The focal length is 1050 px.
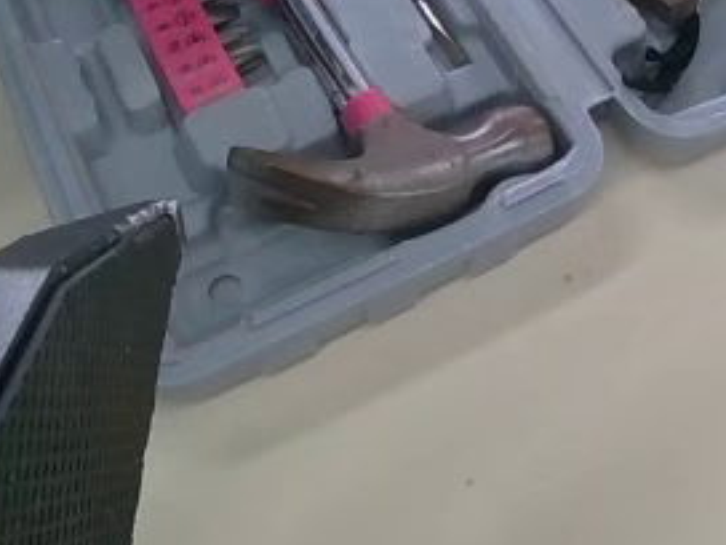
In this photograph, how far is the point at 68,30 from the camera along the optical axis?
10.98 inches

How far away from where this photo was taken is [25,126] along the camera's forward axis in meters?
0.26

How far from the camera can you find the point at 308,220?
0.784 ft

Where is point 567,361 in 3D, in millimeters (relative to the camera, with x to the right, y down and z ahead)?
(47, 20, 244)

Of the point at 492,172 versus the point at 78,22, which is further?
the point at 78,22

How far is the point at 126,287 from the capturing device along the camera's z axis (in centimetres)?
9.2

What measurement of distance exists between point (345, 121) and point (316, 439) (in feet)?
0.24

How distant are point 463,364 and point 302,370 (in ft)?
0.12

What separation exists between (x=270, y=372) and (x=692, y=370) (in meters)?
0.10

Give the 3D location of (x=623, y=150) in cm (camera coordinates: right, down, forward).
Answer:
(6.7, -3.1, 26.5)

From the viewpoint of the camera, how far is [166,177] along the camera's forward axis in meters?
0.26

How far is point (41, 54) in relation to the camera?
10.53 inches

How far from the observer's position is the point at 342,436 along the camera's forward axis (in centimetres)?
24.1

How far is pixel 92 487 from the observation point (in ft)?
0.27

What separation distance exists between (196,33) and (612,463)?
0.472 ft

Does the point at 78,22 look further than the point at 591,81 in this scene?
Yes

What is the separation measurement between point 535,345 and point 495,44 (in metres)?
0.07

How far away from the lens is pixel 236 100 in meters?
0.26

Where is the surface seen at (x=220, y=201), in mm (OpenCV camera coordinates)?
(-33, -17, 254)

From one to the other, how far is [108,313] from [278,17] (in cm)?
19.9
